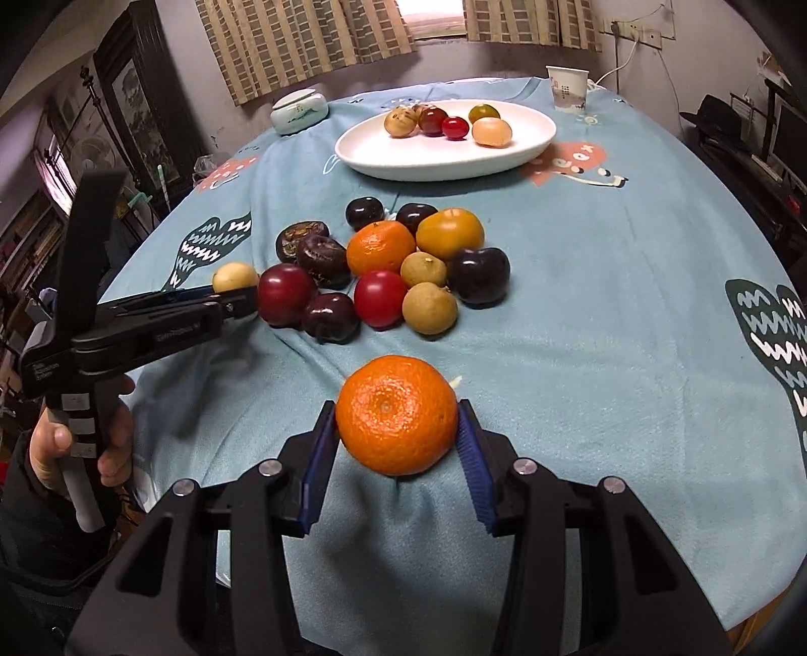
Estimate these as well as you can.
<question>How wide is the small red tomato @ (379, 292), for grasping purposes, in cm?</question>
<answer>I'd say 2.8 cm.</answer>
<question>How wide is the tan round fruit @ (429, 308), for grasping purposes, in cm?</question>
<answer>I'd say 2.9 cm.</answer>
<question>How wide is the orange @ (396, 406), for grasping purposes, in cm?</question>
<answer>I'd say 4.3 cm.</answer>
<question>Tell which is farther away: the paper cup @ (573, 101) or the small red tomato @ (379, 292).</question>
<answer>The paper cup is further away.</answer>
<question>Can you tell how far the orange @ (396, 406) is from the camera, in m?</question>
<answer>Looks like 0.104 m.</answer>
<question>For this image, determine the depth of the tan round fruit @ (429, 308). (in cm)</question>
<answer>Roughly 15.5 cm from the viewpoint.</answer>
